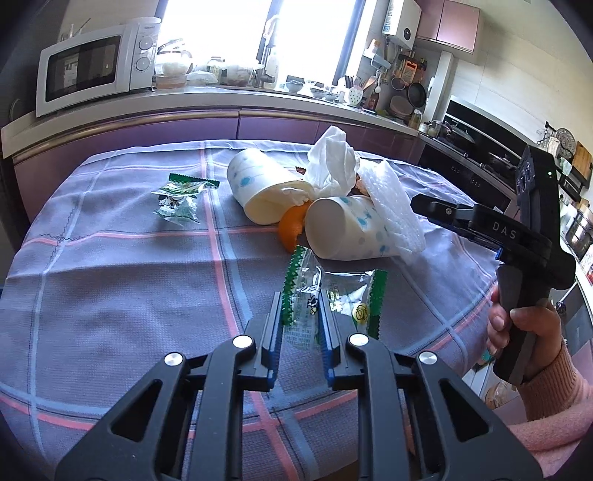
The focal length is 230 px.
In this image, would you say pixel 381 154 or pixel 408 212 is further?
pixel 381 154

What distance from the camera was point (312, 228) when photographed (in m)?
0.193

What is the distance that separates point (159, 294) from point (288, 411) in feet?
0.367

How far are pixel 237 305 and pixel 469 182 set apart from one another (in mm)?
1708

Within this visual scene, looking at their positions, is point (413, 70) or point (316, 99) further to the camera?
point (413, 70)

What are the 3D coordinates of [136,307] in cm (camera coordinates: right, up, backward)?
(-10.8, -4.6, -11.9)

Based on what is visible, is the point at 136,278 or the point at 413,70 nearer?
the point at 136,278

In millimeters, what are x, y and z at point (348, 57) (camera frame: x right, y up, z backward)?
(395, 1460, -1368)

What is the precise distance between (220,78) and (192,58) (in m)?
0.219

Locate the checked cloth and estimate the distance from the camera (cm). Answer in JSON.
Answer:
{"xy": [111, 281], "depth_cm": 12.3}

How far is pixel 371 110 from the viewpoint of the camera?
1624mm

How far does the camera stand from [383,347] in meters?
0.070

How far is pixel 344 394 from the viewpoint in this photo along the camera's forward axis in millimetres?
111

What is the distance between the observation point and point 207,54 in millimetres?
813

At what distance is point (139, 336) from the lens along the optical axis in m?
0.106

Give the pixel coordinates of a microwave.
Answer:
[92,70]

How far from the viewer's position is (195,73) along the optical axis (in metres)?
0.779

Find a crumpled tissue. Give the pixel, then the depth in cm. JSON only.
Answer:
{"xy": [331, 162], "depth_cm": 20.4}

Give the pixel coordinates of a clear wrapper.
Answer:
(313, 296)

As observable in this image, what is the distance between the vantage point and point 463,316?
0.179 metres

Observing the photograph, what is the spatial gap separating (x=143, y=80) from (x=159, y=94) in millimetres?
210
